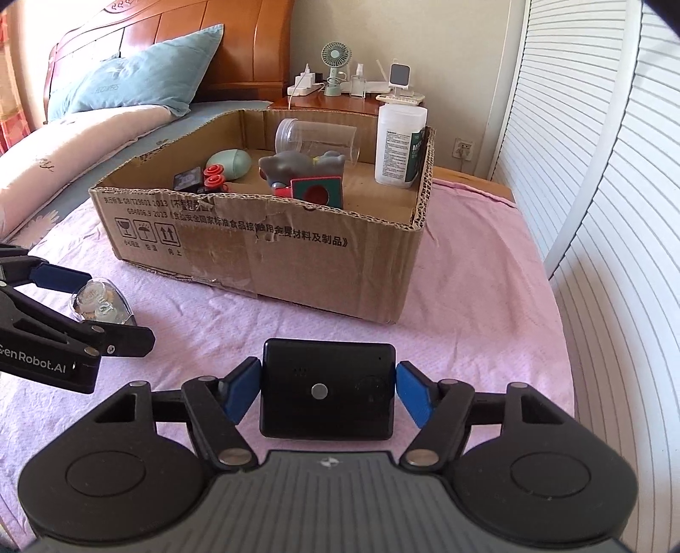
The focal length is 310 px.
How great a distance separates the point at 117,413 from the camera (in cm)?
6.8

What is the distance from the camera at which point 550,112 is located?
1.927 ft

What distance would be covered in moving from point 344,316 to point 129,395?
153 millimetres

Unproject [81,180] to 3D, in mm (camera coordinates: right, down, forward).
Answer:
(-614, -277, 568)

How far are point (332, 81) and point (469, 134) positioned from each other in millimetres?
596

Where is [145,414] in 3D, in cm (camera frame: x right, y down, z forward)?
(-4.8, 3.2, 6.8)

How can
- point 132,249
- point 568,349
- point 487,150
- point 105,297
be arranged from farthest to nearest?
point 487,150 > point 568,349 > point 132,249 > point 105,297

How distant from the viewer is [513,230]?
0.298m

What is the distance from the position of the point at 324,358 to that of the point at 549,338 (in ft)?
0.574

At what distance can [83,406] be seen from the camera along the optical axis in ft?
0.491

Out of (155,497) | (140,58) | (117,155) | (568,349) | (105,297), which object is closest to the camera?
(155,497)

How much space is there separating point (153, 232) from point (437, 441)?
0.723ft

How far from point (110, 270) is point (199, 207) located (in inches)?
5.58

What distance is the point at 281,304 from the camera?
21.8 cm

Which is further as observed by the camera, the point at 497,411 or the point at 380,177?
the point at 380,177

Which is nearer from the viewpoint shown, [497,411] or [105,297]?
[497,411]

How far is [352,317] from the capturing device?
203mm

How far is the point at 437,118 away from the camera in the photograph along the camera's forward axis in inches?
42.77

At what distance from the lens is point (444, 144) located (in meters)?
1.157

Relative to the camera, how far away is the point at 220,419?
73 millimetres

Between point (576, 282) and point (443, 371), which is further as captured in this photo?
point (576, 282)

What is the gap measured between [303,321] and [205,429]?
0.469 feet

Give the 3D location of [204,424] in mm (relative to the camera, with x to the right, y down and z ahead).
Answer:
(-31, 32, 69)
